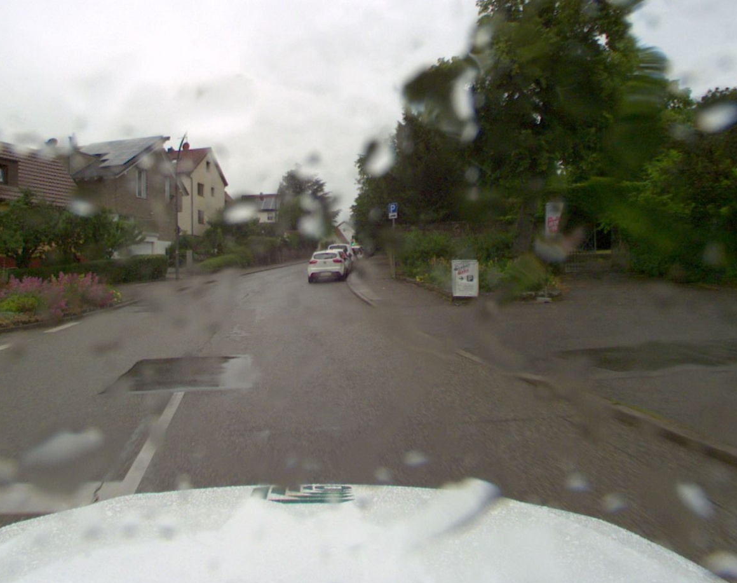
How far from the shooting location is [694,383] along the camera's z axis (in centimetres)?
660

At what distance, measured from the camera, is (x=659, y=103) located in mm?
35910

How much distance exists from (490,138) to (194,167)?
45.5m

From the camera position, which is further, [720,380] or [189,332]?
[189,332]

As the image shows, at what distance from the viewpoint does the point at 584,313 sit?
41.5 feet

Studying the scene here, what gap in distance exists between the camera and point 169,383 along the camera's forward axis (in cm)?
732

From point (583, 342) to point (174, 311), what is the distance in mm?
10676

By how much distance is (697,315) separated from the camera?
11903 mm

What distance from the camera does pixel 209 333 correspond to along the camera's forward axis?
11.7 m

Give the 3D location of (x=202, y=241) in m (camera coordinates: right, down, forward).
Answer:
(-15.35, -4.48, 54.28)

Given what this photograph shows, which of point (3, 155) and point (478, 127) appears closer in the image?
point (478, 127)

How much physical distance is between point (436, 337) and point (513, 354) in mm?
1980

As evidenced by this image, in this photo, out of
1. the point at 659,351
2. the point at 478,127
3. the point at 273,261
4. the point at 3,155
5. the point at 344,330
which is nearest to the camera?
the point at 659,351

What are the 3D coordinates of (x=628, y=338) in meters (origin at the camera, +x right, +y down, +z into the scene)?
(3.66, 0.64, 9.52)

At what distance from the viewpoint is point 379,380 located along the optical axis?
742cm

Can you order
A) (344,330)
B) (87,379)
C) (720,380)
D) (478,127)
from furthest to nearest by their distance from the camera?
(478,127) → (344,330) → (87,379) → (720,380)

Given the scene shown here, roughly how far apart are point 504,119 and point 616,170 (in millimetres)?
14961

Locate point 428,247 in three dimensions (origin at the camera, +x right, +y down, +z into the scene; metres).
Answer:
(2.09, -1.68, 23.59)

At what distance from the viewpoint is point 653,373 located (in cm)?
712

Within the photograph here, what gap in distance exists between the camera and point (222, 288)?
25.3m

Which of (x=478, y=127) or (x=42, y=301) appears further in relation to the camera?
(x=478, y=127)

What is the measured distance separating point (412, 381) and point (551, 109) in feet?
52.2

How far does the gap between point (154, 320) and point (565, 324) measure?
902 cm
